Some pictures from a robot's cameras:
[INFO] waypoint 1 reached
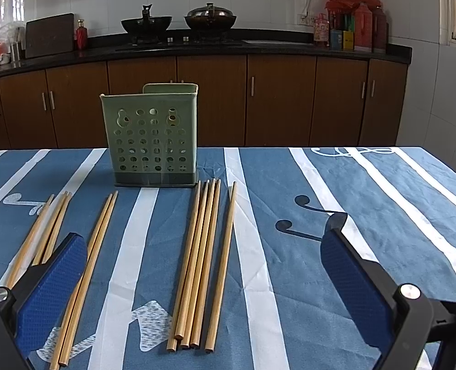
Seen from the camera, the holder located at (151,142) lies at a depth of 38 centimeters.
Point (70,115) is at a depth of 140 centimeters.
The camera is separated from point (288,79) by 149 centimeters.
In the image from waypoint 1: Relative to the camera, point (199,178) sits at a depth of 45 centimeters.
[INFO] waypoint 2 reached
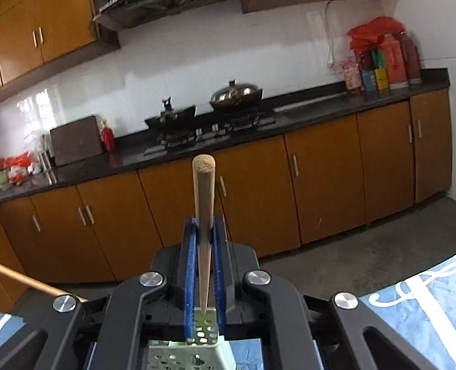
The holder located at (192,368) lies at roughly 29 centimeters from the camera.
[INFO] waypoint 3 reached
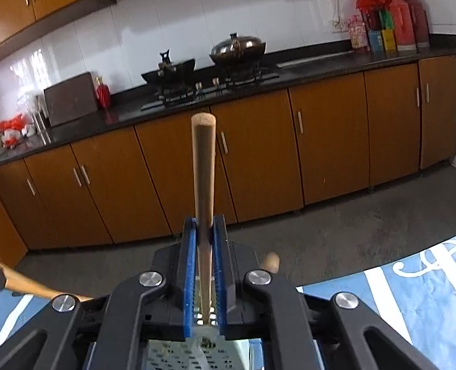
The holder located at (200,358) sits 26 centimeters from the camera.
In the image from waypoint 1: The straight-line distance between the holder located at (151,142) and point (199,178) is 10 centimeters.
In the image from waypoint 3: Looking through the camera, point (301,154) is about 140 centimeters away.
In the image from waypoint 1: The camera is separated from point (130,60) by 131 centimeters.
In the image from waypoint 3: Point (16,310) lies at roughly 42 centimeters from the camera.
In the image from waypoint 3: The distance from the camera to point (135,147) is 134 centimeters.
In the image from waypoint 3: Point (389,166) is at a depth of 146 centimeters.
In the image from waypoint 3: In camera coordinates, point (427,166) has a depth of 157 centimeters.
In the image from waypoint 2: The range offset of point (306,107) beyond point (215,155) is 28 centimeters.
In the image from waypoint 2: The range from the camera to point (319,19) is 167 centimeters.
